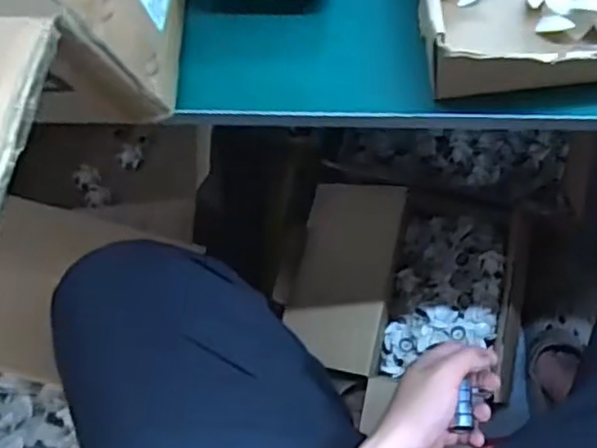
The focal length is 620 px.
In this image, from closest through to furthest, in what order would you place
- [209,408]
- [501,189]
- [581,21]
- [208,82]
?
[581,21], [208,82], [209,408], [501,189]

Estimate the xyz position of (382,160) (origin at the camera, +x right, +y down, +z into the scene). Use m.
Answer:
(0.137, -0.102, 0.998)

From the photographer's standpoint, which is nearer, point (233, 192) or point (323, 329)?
point (323, 329)

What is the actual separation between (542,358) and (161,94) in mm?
747

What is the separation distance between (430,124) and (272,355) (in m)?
0.271

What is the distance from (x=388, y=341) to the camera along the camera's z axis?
95.0 cm

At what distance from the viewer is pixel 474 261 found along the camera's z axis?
92.5cm

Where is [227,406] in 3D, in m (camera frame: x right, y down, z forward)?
(-0.051, 0.144, 0.526)

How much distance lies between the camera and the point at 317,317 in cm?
90.9

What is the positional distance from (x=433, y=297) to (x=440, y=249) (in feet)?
0.265

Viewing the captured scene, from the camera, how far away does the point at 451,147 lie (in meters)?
0.932

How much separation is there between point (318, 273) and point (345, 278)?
0.059m

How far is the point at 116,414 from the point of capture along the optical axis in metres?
0.528

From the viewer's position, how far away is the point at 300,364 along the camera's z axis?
1.918ft

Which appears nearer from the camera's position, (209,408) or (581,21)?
(581,21)

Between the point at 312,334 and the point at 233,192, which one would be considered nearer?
the point at 312,334

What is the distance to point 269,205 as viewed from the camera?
1094 mm

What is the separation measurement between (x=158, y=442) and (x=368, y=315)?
417mm

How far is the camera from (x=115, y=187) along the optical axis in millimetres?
1219

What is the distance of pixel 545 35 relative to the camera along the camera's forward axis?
0.362 metres

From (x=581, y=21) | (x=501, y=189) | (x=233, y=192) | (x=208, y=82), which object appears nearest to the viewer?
(x=581, y=21)

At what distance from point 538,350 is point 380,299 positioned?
267 mm

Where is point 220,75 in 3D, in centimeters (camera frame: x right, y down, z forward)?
(-4.3, -8.9, 39.7)
